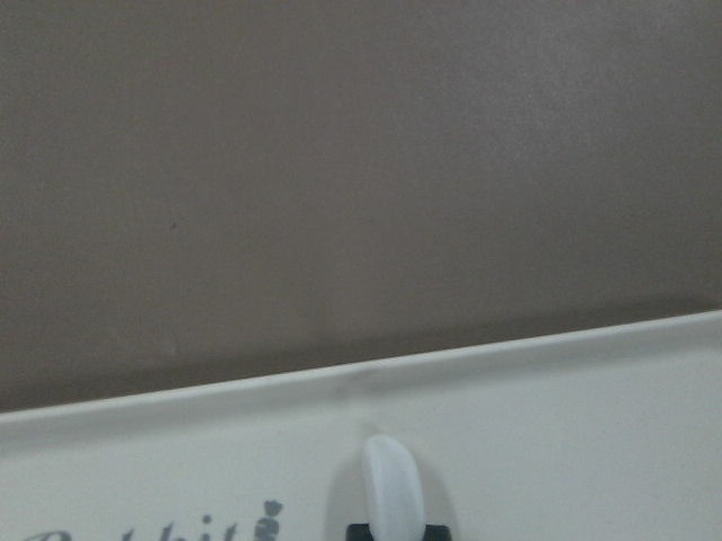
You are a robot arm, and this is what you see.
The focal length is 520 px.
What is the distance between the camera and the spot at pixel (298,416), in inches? 6.6 inches
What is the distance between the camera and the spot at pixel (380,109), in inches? 7.7 inches
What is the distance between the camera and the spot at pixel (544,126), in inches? 8.0 inches
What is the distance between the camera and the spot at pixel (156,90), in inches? 7.4 inches
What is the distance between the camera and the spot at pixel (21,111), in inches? 7.2 inches
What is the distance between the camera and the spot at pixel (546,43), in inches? 8.3 inches
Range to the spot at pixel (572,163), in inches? 7.9 inches
